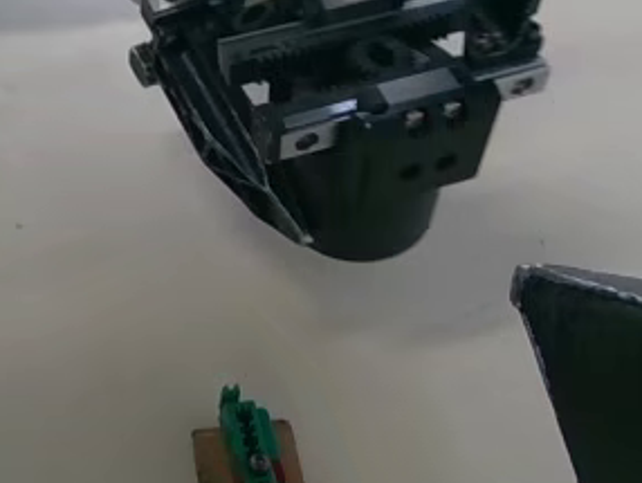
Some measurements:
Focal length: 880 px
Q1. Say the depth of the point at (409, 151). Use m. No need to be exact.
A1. ~0.22 meters.

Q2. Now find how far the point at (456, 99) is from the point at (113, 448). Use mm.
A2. ~127 millimeters.

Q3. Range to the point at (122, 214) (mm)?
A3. ~286 millimeters.

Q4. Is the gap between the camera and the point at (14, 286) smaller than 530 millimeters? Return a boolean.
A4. True

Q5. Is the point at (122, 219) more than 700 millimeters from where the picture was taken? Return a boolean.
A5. False

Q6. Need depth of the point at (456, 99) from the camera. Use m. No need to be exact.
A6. ~0.22 meters.

